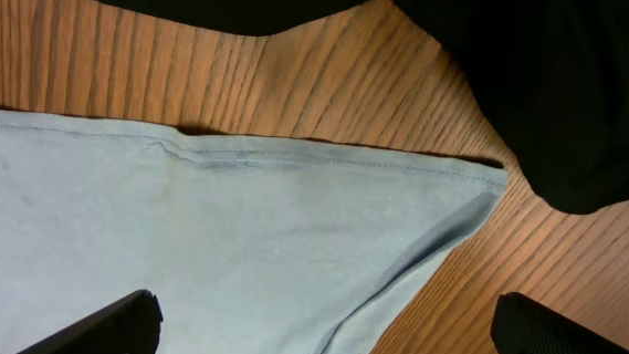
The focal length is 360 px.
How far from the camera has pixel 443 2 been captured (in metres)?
0.157

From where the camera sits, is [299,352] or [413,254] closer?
[413,254]

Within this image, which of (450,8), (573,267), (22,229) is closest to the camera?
(450,8)

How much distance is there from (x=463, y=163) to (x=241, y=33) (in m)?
0.136

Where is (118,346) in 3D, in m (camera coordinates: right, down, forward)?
(-0.042, 0.037, 0.079)

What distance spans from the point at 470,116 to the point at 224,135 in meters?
0.133

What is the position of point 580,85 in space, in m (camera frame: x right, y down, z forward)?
(0.112, -0.038, 0.146)

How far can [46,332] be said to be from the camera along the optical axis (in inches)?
11.71

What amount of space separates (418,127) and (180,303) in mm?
210

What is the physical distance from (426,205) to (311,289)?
0.326 ft

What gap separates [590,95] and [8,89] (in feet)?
0.951

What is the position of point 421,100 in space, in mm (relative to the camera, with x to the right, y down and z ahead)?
(56, -40, 184)

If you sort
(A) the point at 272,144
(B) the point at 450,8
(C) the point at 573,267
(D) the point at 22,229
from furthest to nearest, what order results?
(D) the point at 22,229
(C) the point at 573,267
(A) the point at 272,144
(B) the point at 450,8

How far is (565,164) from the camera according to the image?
0.161 m

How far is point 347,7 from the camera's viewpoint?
0.544 feet

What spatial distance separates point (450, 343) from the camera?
0.268m

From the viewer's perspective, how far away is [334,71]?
0.595ft

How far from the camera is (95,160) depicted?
0.710ft

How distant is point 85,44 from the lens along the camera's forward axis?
185 millimetres

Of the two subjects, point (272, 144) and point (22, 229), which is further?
point (22, 229)

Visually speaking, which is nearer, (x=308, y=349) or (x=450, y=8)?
(x=450, y=8)

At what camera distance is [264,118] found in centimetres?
19.6

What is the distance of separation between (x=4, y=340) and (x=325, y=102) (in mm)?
339
